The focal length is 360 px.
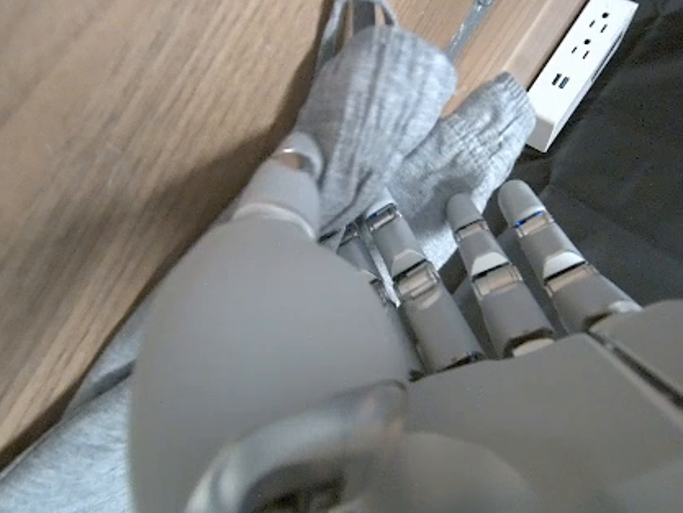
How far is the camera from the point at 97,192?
0.366 ft

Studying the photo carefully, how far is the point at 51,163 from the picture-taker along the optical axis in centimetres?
9.9

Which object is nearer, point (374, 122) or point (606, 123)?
point (374, 122)

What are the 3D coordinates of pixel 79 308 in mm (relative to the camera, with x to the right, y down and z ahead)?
(-88, 17, 127)

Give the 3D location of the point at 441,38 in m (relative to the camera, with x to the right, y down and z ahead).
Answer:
(0.057, -0.112, 0.208)

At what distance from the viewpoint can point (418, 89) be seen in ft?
0.43

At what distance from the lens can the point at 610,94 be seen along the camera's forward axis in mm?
430

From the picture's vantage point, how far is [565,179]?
425 millimetres

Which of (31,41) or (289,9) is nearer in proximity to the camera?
(31,41)

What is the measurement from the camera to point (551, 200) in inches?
16.79

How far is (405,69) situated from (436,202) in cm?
4.8

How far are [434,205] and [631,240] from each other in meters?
0.36

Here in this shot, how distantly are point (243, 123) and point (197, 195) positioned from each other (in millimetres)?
30

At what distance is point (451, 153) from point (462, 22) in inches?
4.64

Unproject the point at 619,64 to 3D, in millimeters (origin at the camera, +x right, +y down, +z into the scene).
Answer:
(335, -210, 430)

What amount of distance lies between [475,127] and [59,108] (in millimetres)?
133

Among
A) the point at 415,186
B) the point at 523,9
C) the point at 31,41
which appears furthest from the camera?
the point at 523,9

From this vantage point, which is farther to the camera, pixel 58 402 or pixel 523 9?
pixel 523 9

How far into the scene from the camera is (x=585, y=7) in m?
0.40

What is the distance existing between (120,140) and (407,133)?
90mm

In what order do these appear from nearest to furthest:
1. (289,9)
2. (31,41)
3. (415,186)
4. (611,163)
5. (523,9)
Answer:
(31,41)
(289,9)
(415,186)
(523,9)
(611,163)

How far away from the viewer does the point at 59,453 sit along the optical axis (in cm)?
13.4

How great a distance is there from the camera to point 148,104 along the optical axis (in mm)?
109
